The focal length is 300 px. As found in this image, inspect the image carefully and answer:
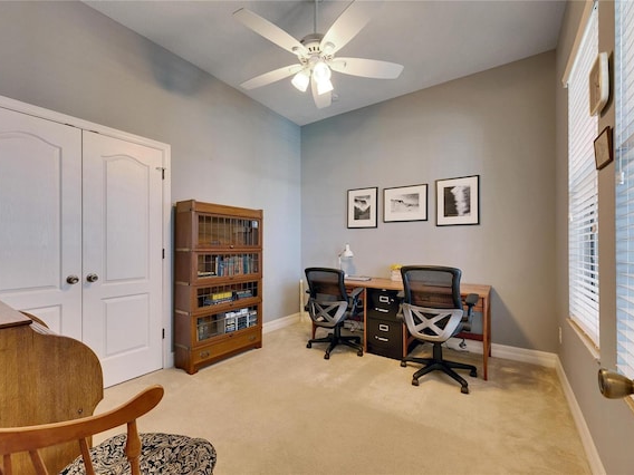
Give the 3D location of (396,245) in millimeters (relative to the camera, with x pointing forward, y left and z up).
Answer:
(3843, -998, -106)

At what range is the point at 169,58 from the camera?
291 cm

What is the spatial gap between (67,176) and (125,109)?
79cm

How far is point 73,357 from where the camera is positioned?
3.47 ft

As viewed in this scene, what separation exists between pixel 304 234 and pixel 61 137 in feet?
10.0

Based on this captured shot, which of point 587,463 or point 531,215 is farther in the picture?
point 531,215

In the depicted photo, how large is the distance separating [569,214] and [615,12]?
1.54 m

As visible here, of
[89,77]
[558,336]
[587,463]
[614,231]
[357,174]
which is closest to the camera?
[614,231]

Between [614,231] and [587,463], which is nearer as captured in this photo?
[614,231]

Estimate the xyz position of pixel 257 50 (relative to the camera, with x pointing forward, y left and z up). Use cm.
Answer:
(287, 57, 179)

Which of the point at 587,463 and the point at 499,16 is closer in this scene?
the point at 587,463

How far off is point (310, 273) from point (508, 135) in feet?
8.18

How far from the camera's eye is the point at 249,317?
132 inches

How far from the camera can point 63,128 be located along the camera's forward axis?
2.21m

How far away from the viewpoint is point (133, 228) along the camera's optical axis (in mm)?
2647

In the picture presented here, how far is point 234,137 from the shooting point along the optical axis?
3.63 metres

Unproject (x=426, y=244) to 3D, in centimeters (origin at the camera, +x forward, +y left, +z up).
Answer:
(363, -130, -9)

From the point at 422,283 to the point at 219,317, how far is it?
200 cm

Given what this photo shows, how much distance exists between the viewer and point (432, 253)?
3595 mm

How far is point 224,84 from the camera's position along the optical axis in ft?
11.4

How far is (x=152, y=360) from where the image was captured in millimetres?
2760

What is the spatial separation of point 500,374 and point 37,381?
127 inches

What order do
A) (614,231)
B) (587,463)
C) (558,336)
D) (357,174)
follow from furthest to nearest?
(357,174)
(558,336)
(587,463)
(614,231)
